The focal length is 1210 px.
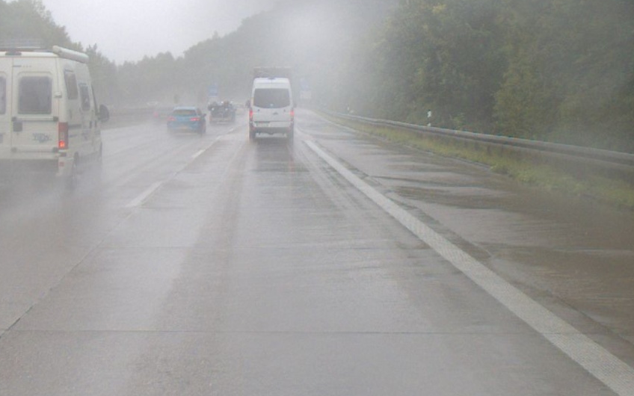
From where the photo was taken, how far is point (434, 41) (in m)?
70.0

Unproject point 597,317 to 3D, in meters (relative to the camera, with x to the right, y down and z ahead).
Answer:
(2.16, 0.87, 9.45)

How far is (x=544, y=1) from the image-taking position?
42465mm

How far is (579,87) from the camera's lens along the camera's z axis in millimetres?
38766

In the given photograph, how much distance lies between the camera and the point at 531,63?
43.4 m

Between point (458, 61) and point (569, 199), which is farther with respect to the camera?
point (458, 61)

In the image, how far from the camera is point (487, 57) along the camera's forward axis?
6778 cm

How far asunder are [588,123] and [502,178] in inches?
380

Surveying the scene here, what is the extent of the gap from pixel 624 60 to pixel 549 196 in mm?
11132

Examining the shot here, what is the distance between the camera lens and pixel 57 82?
778 inches

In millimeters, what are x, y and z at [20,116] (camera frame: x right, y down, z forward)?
(-4897, -1270, 19748)

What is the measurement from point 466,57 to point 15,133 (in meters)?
50.4

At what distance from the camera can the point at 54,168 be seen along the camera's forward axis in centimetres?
1981

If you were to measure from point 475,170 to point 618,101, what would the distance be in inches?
184

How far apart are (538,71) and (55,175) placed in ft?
88.0

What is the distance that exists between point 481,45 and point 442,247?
54117 millimetres

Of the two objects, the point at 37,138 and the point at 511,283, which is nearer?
the point at 511,283

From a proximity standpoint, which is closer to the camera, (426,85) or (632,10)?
(632,10)

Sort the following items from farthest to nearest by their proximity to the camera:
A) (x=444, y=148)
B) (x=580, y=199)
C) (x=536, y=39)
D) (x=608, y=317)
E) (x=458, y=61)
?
(x=458, y=61) → (x=536, y=39) → (x=444, y=148) → (x=580, y=199) → (x=608, y=317)

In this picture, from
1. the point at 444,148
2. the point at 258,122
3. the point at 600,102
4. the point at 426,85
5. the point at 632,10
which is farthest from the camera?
the point at 426,85

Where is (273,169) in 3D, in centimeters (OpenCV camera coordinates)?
(-188, -115, 5199)

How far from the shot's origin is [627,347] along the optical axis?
806 cm

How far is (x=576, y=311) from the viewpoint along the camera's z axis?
9.70m
